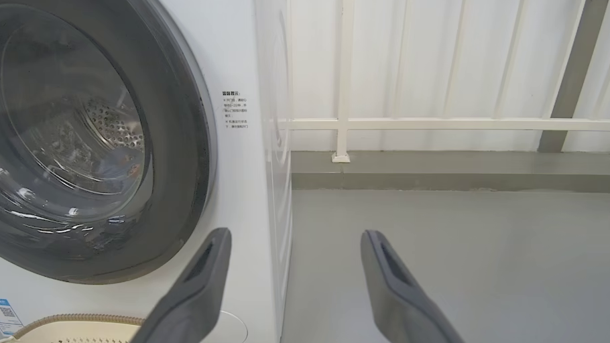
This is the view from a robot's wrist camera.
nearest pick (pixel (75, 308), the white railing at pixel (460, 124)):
pixel (75, 308)
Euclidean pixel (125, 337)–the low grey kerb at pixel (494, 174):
125.3 cm
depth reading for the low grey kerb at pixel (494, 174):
123.5 cm
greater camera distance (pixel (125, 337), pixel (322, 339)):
pixel (322, 339)
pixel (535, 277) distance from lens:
80.2 cm
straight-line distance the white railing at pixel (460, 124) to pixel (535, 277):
61.3 cm
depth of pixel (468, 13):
112.7 cm
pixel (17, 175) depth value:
47.1 cm
